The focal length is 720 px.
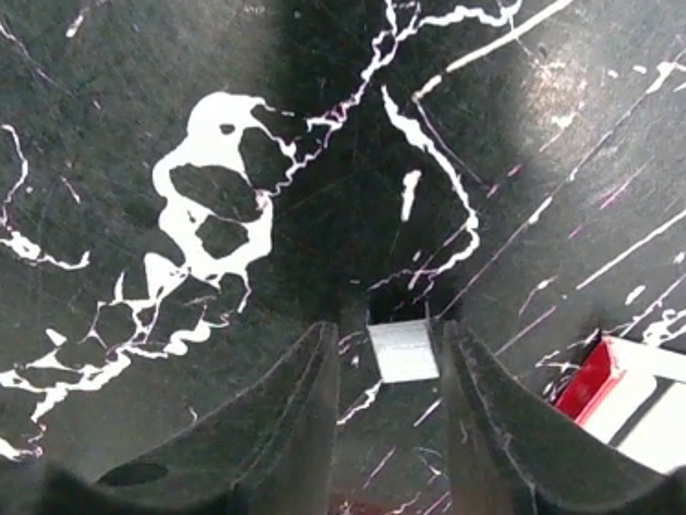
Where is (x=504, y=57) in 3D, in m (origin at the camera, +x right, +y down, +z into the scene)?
(0.026, -0.032, 0.114)

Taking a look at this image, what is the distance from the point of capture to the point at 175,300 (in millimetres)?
155

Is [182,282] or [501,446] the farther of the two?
[182,282]

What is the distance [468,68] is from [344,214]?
0.120ft

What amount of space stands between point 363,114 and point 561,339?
68 mm

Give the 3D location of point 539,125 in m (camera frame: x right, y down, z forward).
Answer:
(0.034, -0.023, 0.121)

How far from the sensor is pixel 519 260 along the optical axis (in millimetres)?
140

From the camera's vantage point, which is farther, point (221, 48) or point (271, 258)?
point (271, 258)

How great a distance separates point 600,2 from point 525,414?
63mm

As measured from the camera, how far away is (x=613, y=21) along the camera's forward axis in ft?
0.36

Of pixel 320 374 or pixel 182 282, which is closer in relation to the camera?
pixel 320 374

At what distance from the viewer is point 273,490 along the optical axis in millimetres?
72

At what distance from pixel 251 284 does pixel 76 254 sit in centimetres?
3.5

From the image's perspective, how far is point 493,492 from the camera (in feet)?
0.24

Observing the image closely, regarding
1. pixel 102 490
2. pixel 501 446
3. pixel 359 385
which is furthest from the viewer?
pixel 359 385

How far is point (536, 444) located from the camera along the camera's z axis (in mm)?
83

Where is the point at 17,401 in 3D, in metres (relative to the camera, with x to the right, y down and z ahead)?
(-0.078, 0.035, 0.180)

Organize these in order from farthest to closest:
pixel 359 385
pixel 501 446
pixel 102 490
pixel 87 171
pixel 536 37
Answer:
1. pixel 359 385
2. pixel 87 171
3. pixel 536 37
4. pixel 501 446
5. pixel 102 490

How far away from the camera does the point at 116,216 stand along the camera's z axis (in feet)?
0.46

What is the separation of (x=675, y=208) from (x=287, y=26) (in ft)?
0.25

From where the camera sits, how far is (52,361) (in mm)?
170

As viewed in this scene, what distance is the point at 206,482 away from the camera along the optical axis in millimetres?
71
